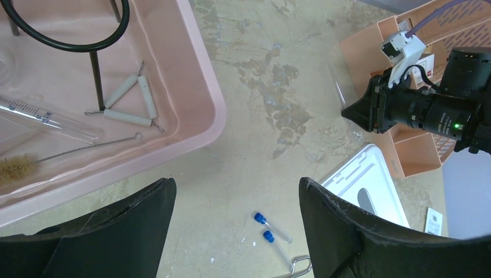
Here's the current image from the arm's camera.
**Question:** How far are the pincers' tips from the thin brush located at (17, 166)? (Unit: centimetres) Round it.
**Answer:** The gap is 26 centimetres.

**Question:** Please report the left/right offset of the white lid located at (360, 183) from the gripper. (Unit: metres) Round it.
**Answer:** Roughly 0.23 metres to the right.

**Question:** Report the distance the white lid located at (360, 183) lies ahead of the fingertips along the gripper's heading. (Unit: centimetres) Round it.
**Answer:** That'd be 19 centimetres.

